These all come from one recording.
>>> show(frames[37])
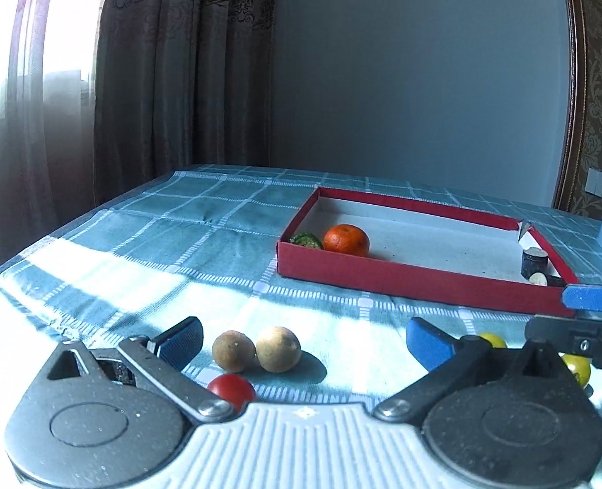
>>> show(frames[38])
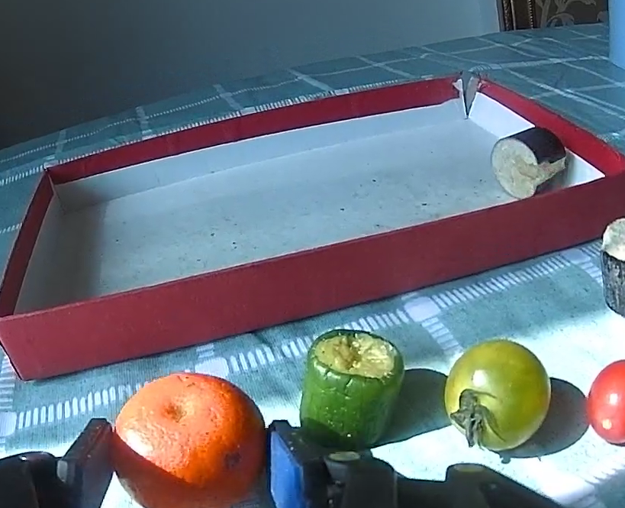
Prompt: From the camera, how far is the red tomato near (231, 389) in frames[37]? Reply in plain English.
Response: Roughly 13.6 cm from the viewpoint.

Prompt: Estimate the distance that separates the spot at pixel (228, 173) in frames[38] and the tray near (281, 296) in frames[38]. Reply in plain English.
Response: Around 17.3 cm, point to point.

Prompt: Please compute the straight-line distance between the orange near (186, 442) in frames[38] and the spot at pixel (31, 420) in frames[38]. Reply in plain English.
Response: Around 10.2 cm.

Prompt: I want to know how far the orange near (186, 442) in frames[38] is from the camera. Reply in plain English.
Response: It's roughly 13.4 cm from the lens.

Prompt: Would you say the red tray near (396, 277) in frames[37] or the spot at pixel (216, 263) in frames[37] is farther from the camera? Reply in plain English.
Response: The more distant is the spot at pixel (216, 263) in frames[37].

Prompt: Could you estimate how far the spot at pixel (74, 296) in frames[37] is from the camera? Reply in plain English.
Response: Around 21.7 cm.

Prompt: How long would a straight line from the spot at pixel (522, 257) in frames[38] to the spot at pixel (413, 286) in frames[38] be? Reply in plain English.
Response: That's roughly 5.7 cm.

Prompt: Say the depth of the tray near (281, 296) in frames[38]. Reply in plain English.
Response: Approximately 22.5 cm.

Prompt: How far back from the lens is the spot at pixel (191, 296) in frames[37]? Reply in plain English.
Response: Around 24.1 cm.

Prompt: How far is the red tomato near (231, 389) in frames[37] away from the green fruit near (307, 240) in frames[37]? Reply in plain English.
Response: Best guess: 16.3 cm.

